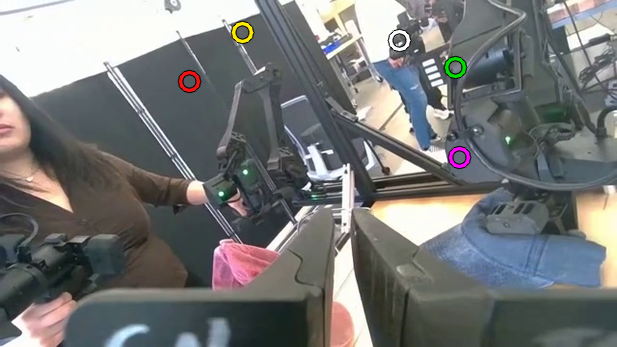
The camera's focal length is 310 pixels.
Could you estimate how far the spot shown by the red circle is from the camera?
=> 8 ft
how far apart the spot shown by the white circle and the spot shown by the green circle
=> 6 ft
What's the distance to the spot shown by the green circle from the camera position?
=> 1 ft
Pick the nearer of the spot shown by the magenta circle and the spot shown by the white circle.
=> the spot shown by the magenta circle
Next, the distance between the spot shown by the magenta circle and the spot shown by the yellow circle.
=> 9 ft
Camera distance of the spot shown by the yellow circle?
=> 9 ft
